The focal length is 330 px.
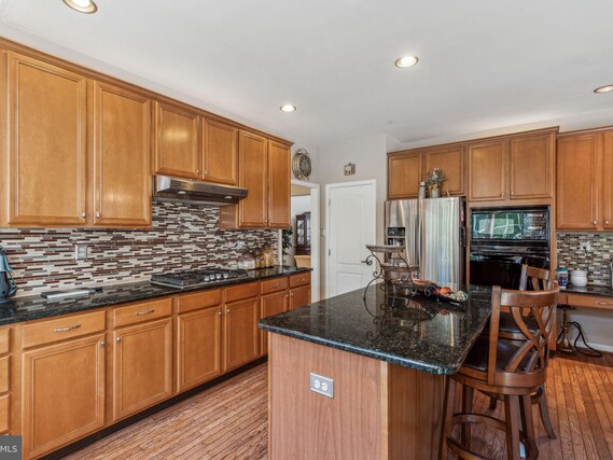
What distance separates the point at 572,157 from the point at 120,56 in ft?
14.6

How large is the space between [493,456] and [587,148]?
325 cm

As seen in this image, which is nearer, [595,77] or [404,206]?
[595,77]

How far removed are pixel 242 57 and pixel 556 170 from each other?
347cm

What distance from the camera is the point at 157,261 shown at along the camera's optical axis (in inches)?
115

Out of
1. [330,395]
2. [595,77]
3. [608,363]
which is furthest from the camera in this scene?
[608,363]

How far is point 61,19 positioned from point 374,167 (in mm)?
3618

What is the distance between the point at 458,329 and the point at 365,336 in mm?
488

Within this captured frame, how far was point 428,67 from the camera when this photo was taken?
267cm

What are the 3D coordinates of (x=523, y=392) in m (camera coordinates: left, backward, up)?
(-1.00, -1.57, -0.76)

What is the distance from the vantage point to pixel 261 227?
143 inches

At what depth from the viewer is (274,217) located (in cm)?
377

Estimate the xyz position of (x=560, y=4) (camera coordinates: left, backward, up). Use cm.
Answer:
(-146, -195, 129)

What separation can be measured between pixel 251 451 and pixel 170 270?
1709mm

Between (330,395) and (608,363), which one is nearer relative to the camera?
(330,395)

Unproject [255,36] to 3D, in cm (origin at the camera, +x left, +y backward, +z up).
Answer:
(35, -220, 131)

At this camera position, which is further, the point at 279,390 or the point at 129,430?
the point at 129,430

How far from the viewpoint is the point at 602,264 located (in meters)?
3.78

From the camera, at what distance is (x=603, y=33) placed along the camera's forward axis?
89.2 inches

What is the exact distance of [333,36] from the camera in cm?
222

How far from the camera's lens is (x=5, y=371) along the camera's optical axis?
5.37 ft

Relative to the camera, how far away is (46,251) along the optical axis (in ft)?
7.32

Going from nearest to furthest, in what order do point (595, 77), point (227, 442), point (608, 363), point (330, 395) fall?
point (330, 395) → point (227, 442) → point (595, 77) → point (608, 363)
